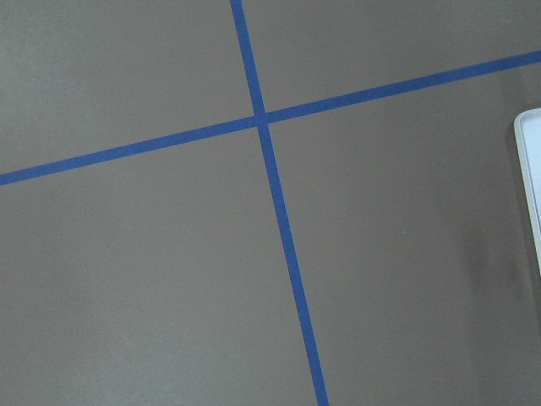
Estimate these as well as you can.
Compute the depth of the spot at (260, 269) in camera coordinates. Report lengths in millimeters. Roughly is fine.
Approx. 370 mm

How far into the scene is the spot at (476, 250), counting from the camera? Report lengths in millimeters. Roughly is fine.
Approx. 358 mm

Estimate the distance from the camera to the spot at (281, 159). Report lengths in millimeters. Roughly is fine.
Approx. 367 mm

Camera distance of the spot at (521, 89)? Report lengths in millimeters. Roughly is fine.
Approx. 353 mm

